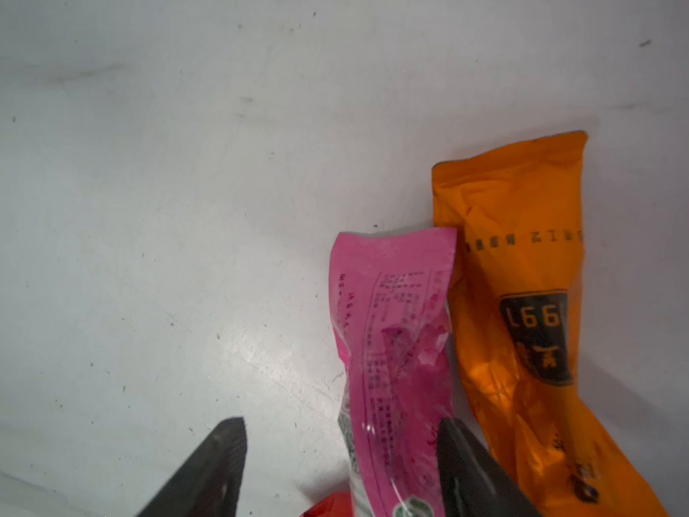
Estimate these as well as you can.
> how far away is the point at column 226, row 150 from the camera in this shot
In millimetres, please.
157mm
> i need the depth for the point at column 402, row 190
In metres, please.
0.142m
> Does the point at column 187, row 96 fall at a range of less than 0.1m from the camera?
no
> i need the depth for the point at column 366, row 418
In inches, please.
3.8in
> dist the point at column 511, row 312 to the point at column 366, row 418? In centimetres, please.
5.7cm
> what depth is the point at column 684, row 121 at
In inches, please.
4.7in
